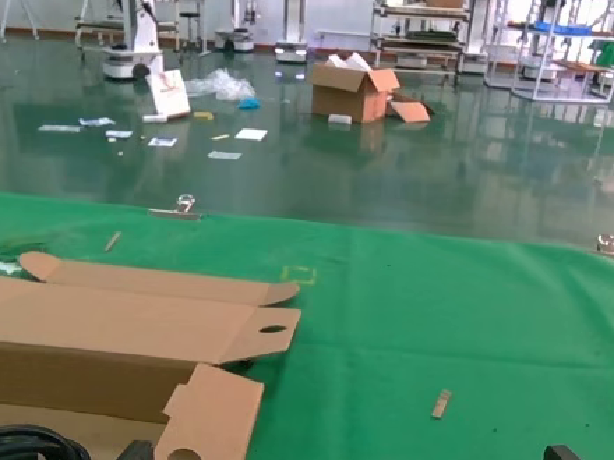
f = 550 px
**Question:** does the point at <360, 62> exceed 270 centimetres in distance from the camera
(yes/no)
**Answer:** Yes

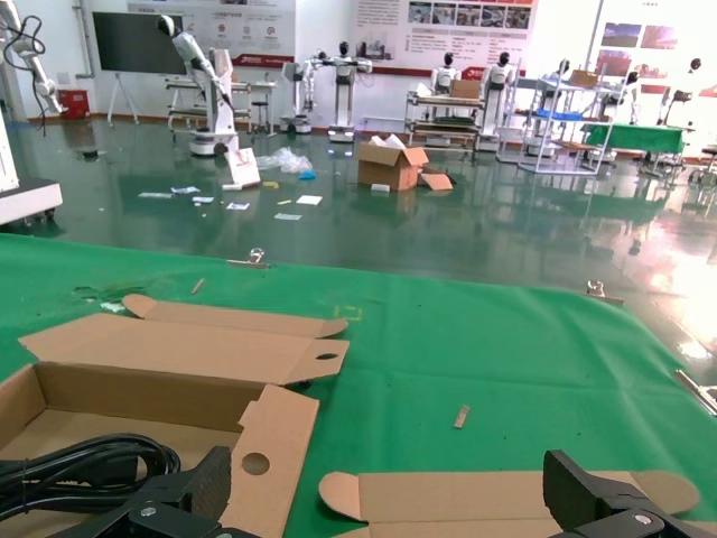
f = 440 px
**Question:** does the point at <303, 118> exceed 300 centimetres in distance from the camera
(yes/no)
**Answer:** Yes

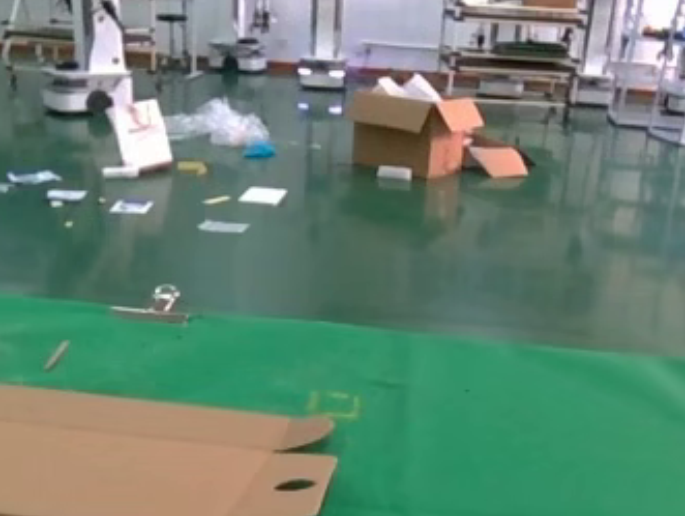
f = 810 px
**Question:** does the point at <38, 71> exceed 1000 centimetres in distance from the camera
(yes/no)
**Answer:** No

